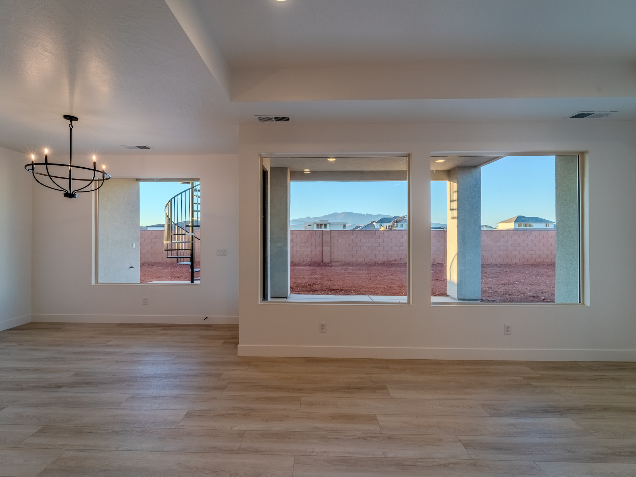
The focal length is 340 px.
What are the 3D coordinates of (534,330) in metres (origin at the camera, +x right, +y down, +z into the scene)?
(2.38, 1.01, 3.83)

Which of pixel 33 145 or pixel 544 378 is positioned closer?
pixel 544 378

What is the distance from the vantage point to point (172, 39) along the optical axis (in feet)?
7.06

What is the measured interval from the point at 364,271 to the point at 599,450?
2.40 m

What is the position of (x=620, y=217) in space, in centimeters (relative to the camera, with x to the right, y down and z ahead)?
(329, -23, 382)

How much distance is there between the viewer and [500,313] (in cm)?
384

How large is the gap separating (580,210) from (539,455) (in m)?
2.91

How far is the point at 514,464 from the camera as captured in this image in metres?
2.05

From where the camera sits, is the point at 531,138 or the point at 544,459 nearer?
the point at 544,459

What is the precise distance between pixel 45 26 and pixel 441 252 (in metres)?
3.90

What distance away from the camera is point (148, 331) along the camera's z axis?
4.74 meters

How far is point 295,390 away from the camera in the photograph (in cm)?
296

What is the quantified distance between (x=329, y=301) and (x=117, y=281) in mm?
3594

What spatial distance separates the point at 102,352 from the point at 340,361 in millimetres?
2745

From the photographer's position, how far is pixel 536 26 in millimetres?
2559

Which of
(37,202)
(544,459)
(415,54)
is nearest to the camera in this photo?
(544,459)

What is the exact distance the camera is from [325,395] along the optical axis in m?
2.87

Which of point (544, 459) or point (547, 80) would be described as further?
point (547, 80)

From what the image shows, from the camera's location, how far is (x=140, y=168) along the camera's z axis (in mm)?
5223

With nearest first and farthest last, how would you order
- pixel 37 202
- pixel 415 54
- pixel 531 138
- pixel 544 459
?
1. pixel 544 459
2. pixel 415 54
3. pixel 531 138
4. pixel 37 202

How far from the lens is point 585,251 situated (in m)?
3.87

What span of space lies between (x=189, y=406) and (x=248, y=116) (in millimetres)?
2761

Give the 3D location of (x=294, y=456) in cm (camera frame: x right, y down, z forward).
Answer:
(-15, 133, 207)
